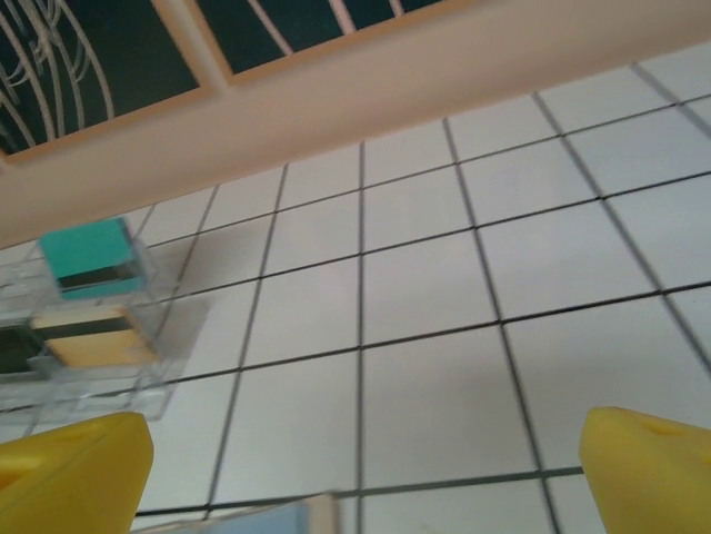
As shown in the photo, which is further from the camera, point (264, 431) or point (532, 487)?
point (264, 431)

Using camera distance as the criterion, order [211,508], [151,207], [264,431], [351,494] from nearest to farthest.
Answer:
[351,494]
[211,508]
[264,431]
[151,207]

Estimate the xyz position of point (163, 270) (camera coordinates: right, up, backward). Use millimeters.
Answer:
(-208, 1, -476)

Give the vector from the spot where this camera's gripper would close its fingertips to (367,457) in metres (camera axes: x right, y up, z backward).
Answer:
(0.005, -0.077, -0.170)

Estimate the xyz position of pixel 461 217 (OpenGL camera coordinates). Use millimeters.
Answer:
(92, 47, -381)

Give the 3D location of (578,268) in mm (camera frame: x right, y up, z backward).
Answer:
(157, 2, -306)

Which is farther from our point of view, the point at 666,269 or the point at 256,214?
the point at 256,214

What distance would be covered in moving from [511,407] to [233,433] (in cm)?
18.6

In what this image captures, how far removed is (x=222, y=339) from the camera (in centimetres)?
37.2

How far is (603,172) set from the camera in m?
0.36

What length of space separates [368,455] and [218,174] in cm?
44.2

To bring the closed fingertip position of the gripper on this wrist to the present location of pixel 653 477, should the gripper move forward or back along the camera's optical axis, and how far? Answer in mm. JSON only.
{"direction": "back", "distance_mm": 22}

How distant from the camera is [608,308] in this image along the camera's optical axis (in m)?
0.28

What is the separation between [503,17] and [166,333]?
1.513 feet

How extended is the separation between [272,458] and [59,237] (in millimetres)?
238

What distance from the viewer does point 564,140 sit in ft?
1.33

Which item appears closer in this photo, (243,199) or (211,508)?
(211,508)

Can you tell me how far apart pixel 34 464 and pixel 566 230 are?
0.34m

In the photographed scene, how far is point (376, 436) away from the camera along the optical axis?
270 millimetres

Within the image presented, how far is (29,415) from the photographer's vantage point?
38.4cm

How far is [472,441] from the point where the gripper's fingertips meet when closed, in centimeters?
18.0

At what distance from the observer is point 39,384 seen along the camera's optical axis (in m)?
0.41

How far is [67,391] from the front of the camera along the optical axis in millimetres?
387

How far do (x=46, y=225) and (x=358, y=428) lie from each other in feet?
2.06

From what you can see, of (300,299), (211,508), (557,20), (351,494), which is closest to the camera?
(351,494)

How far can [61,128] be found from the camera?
55.7cm

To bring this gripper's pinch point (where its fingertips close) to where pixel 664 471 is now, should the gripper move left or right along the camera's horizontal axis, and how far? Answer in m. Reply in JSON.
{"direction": "right", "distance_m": 0.047}
